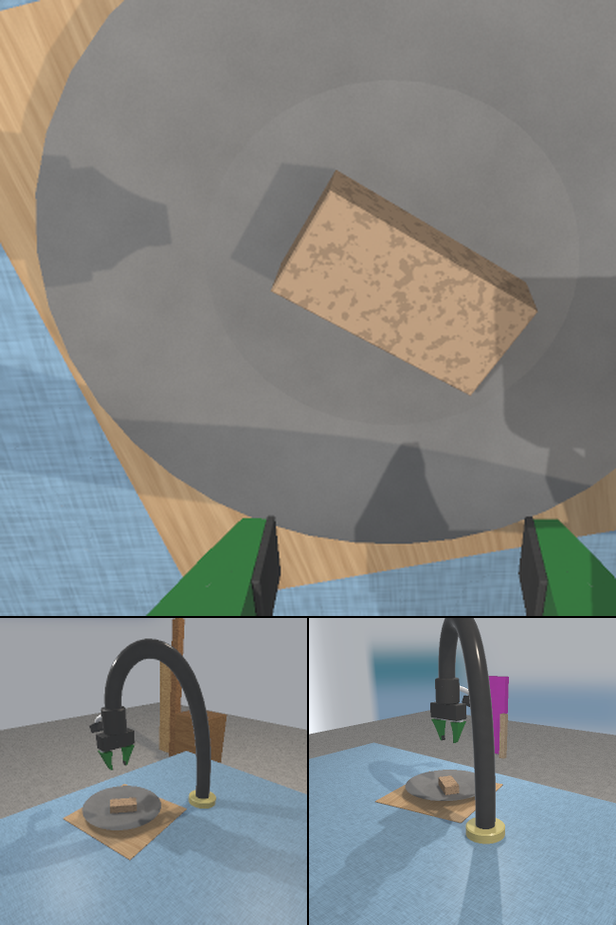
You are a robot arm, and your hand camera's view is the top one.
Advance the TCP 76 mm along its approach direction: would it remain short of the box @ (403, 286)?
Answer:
Yes.
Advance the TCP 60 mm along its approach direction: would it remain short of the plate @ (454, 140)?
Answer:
Yes.
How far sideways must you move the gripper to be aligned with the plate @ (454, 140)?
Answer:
Right: 1.9 cm.
